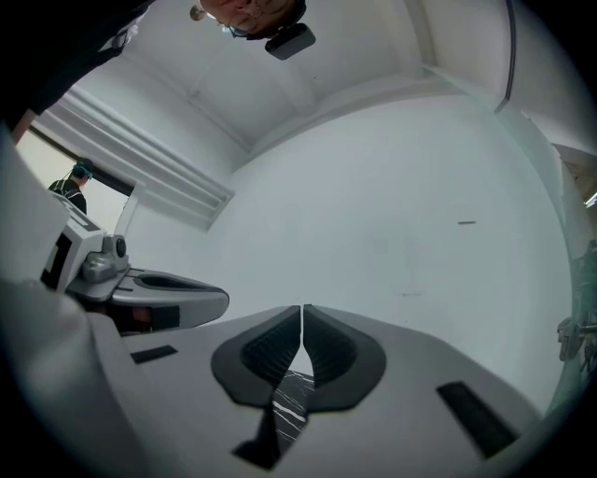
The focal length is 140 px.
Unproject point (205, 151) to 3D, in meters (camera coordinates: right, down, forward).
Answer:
(-1.273, -1.149, 1.496)

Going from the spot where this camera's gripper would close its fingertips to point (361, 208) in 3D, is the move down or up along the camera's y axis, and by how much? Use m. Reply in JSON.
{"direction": "up", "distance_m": 0.193}

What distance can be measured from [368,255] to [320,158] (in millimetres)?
735

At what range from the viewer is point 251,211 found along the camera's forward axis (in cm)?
113.8

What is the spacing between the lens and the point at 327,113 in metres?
1.318

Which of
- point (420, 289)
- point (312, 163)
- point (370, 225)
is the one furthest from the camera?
point (312, 163)

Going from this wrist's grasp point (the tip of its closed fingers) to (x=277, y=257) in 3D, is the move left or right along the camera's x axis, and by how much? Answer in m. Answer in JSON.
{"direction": "left", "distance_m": 0.133}

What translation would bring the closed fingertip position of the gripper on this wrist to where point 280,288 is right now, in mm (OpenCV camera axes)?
(-107, 223, 637)

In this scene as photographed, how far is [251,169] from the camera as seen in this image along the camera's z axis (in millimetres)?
1451

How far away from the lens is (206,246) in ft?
4.732

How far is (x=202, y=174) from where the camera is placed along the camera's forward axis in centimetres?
109.7

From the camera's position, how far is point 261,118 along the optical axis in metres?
1.660

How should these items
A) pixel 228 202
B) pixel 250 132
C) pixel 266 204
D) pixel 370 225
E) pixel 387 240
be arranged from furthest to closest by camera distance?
pixel 250 132
pixel 228 202
pixel 266 204
pixel 370 225
pixel 387 240

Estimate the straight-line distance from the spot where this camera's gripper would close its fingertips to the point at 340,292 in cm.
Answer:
52.7

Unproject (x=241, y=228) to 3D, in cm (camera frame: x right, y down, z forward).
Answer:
(-50.8, -8.1, 113.8)

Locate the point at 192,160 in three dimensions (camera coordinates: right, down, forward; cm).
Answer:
(-133.8, -95.9, 135.4)

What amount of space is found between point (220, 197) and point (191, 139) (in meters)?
0.955

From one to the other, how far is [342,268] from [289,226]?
1.351ft

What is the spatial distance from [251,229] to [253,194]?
372mm

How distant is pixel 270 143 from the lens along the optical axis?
5.675 ft

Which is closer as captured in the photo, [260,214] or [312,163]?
[312,163]

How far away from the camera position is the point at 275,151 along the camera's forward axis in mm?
1303

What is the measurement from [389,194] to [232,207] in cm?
137.3

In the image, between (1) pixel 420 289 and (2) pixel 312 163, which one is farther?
(2) pixel 312 163

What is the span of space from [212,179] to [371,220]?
141.2 cm

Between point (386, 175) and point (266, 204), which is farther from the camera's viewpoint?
point (266, 204)

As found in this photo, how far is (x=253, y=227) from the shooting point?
3.446 feet
